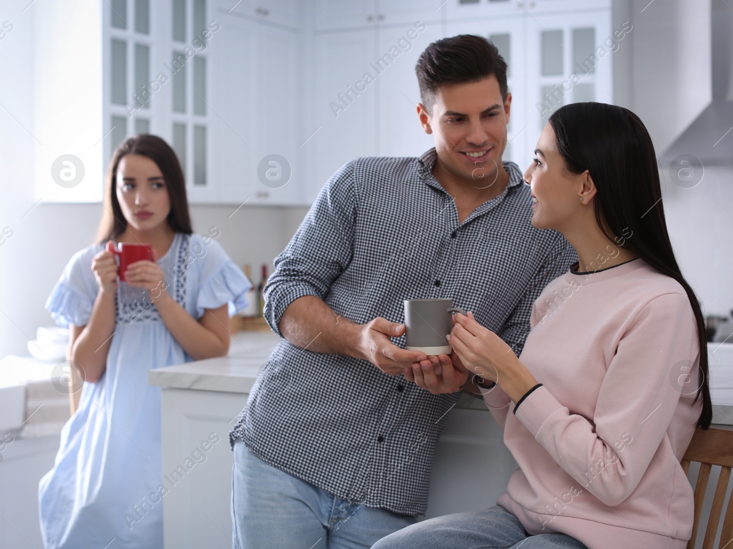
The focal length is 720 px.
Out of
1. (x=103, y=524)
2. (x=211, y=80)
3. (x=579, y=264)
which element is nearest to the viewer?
(x=579, y=264)

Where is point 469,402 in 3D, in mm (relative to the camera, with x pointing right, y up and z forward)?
(198, -247, 1380)

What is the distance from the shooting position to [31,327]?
113 inches

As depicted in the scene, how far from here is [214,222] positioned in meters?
3.61

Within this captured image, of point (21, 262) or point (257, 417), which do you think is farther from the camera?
point (21, 262)

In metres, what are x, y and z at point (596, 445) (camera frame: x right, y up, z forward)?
(0.31, -0.23, 0.96)

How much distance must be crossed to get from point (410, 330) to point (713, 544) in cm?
55

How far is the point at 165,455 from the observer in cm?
169

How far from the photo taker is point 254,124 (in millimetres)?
3403

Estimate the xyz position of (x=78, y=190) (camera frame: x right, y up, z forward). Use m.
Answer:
(-1.10, 0.32, 2.75)

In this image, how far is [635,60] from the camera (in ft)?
10.4

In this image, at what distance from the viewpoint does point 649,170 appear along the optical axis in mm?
1072

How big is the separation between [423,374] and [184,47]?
2.33 metres

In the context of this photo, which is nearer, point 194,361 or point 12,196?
point 194,361

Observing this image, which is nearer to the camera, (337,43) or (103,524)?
(103,524)

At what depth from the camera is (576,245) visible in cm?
115

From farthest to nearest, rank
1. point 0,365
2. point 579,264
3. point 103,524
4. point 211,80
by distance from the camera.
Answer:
point 211,80 > point 0,365 > point 103,524 > point 579,264

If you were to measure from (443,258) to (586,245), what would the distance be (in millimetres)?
287

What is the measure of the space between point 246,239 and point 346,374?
8.71ft

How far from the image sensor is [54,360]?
266cm

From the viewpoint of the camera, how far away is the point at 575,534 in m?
1.01

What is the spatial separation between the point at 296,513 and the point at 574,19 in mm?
2705

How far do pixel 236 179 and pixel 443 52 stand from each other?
2139mm
